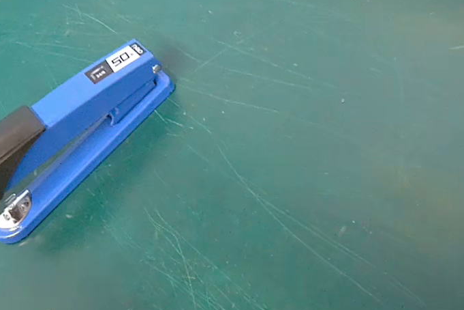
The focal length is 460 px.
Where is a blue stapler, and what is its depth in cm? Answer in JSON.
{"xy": [14, 173], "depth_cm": 27.0}
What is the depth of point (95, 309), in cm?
27.1
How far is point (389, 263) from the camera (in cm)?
24.4
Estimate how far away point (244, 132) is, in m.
0.296
